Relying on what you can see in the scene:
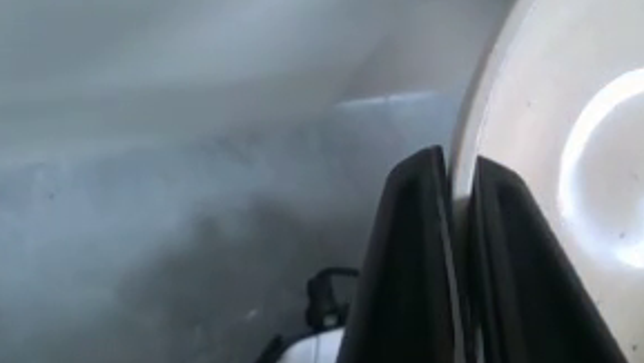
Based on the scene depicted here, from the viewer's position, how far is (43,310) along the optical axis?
0.812 meters

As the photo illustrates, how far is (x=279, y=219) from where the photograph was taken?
889mm

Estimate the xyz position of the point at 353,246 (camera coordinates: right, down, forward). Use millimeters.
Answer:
(41, 81, 909)

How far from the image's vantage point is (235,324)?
2.822 feet

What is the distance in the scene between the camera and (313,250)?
0.894 metres

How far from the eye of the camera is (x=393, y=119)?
3.054 feet

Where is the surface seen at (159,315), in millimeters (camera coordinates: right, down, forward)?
(-182, 153, 842)

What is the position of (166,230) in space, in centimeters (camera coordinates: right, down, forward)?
(-17.5, 5.7, 85.3)

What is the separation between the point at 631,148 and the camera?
0.162 metres

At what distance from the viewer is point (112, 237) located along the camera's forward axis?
83.7 centimetres

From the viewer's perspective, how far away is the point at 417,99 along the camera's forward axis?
927 millimetres

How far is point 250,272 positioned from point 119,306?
0.150 m

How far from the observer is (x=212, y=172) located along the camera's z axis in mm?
873
